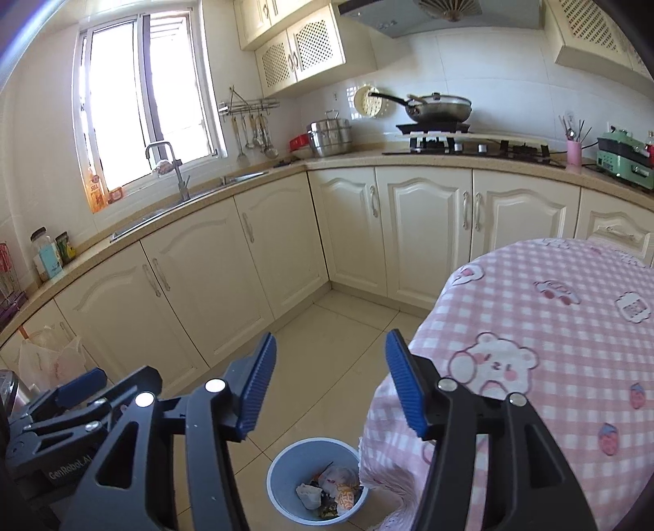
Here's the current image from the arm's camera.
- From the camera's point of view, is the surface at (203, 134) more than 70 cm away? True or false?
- true
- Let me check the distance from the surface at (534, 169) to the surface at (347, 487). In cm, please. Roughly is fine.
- around 113 cm
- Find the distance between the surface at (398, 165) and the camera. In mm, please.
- around 892 mm
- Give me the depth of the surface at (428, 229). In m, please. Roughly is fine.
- around 0.95 m
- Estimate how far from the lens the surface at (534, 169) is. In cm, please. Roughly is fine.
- around 55 cm
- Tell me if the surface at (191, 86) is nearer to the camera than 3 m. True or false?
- true
